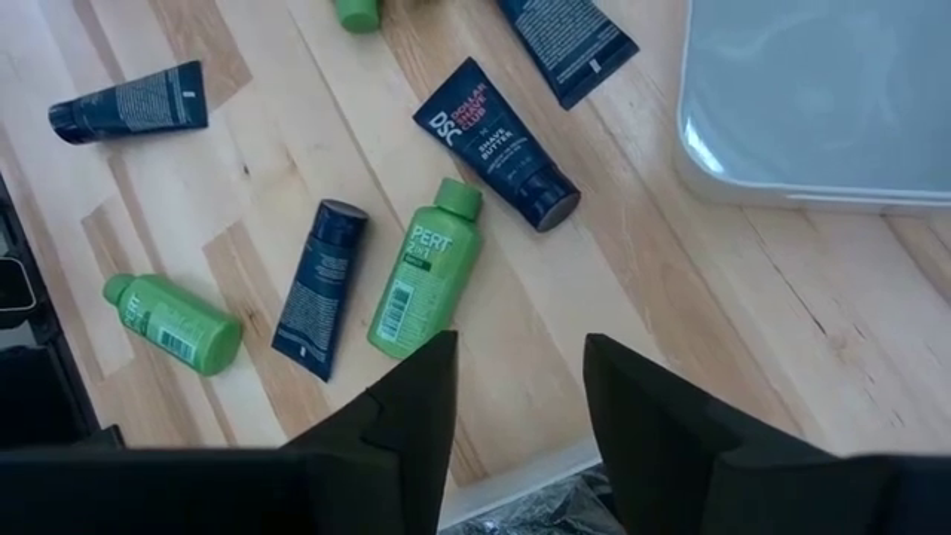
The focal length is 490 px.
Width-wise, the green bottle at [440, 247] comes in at 4 centimeters.
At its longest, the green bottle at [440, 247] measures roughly 10 centimeters.
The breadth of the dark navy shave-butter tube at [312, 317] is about 3 centimeters.
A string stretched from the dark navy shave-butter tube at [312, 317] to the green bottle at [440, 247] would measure 9 centimeters.
